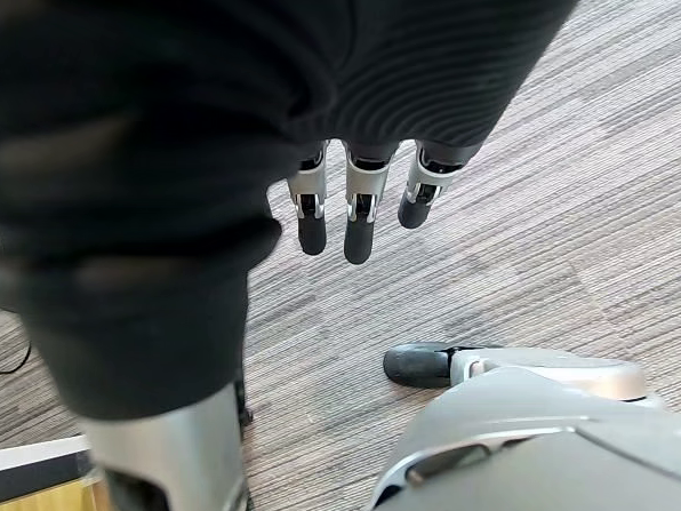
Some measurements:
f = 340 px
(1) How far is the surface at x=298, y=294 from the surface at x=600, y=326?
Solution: 448 mm
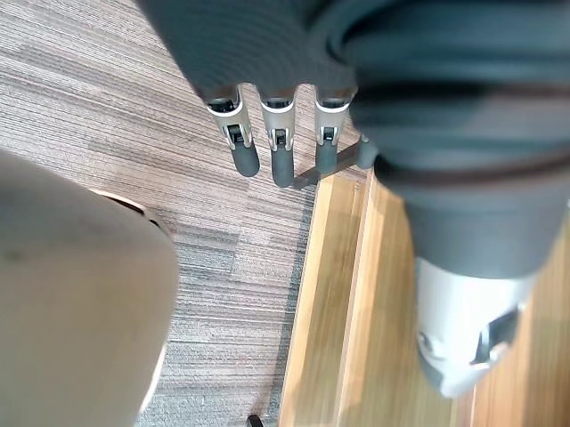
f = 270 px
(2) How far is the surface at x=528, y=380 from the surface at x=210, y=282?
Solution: 488 mm
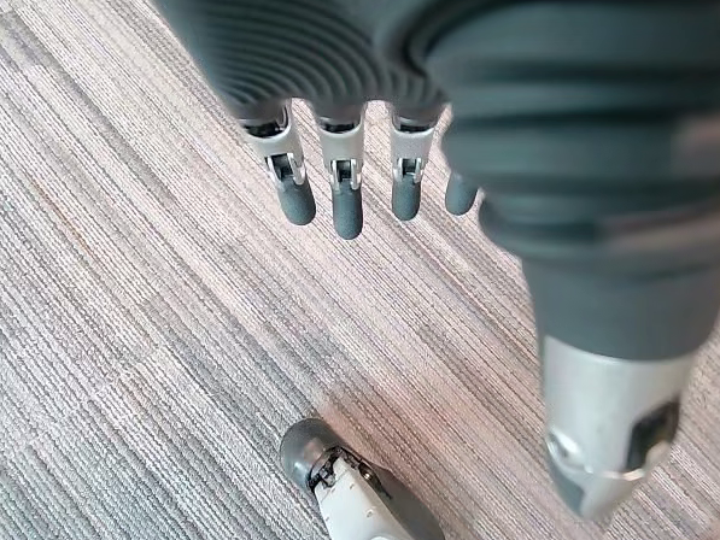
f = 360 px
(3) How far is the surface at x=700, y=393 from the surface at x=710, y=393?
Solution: 18 mm
